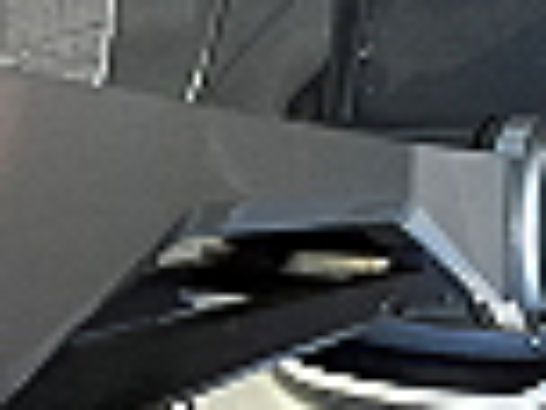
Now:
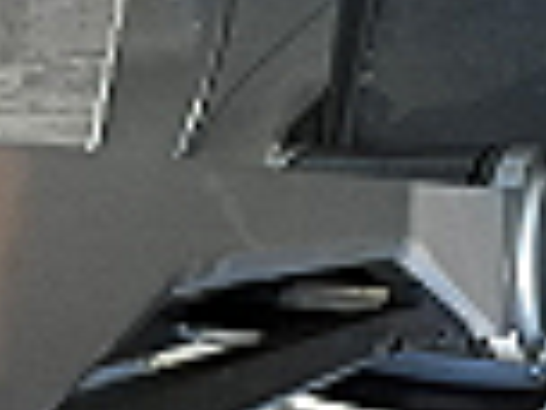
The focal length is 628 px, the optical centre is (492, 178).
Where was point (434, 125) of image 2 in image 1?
[437, 97]
